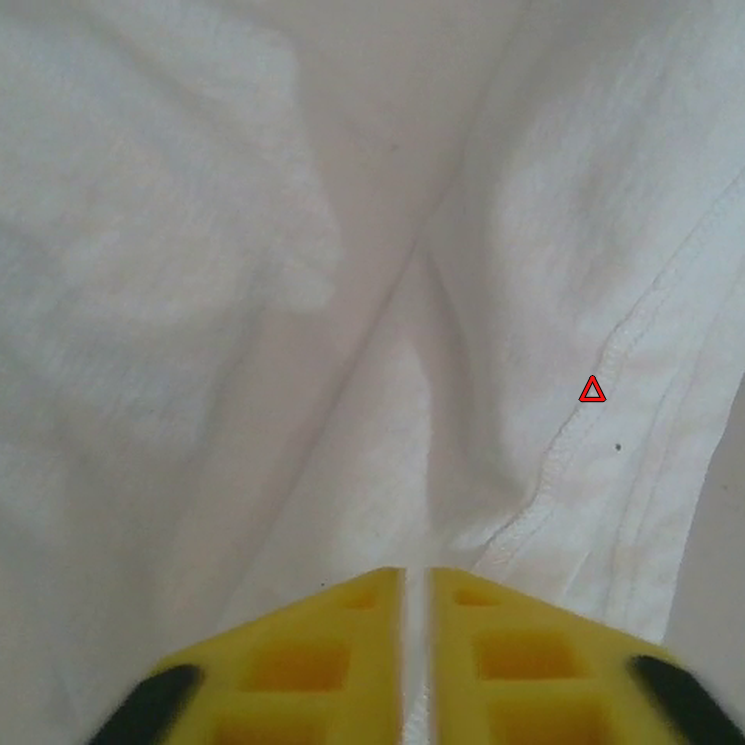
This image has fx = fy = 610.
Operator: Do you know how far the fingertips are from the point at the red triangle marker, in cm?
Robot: 7.3 cm
